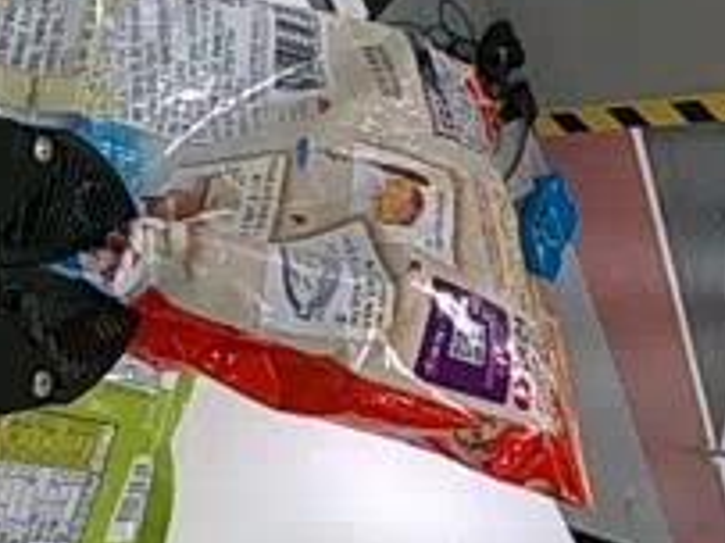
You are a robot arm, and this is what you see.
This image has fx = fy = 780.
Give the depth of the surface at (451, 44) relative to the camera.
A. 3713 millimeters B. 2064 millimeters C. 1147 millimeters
B
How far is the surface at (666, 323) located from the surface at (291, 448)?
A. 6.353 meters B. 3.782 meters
B
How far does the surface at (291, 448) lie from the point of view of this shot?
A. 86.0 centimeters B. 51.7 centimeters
B
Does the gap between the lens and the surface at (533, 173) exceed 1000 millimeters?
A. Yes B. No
A
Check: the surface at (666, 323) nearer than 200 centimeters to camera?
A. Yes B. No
B
